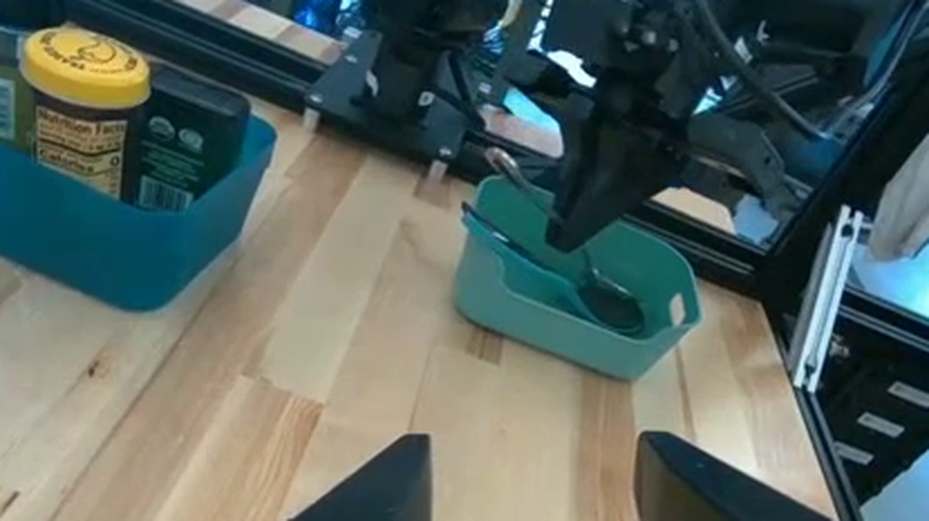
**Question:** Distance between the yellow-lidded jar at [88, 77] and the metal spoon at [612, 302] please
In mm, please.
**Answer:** around 346 mm

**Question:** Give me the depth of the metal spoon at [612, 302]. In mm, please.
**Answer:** around 516 mm

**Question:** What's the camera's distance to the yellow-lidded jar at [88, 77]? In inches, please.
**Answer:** around 11.8 in

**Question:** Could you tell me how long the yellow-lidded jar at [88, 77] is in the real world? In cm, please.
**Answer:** around 6.2 cm

